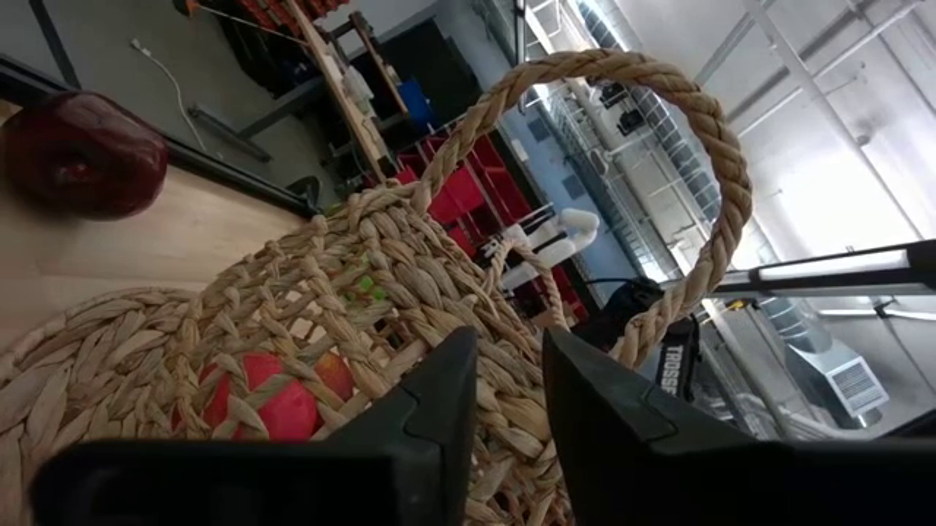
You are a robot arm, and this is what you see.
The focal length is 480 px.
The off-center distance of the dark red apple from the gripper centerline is 9.1 inches to the left.
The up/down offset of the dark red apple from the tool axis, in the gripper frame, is 1.0 inches up.
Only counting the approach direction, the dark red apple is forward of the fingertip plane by 6.8 inches.
